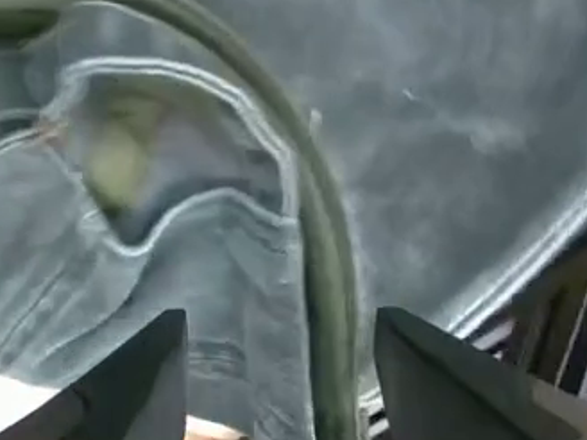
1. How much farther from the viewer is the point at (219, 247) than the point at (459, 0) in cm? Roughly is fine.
My estimate is 3 centimetres.
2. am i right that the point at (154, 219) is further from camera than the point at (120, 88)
yes
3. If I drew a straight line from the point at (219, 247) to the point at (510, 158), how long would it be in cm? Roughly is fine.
Best guess: 7 centimetres.
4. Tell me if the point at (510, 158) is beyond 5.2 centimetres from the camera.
yes
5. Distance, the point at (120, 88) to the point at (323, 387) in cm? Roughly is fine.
About 8 centimetres.
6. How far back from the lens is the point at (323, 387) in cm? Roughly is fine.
Somewhere near 14 centimetres.
